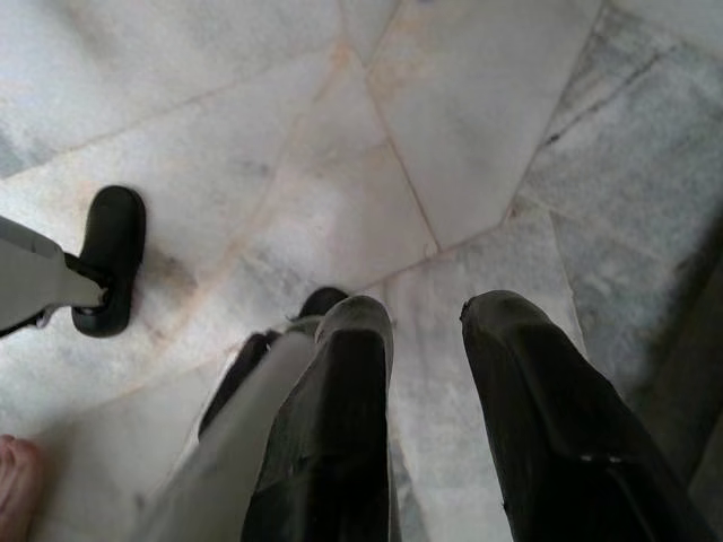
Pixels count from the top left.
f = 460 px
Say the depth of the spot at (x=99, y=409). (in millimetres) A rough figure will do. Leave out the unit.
631
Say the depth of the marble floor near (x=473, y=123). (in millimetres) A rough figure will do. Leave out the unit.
614
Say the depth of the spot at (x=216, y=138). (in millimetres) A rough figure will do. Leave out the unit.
600
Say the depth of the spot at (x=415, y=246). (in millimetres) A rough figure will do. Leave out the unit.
623
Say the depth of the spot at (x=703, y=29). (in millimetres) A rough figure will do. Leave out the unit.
629
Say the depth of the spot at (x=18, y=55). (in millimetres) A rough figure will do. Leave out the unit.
575
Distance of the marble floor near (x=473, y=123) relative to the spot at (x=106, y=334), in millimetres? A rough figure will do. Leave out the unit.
568
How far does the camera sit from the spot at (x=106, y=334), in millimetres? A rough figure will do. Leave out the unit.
603
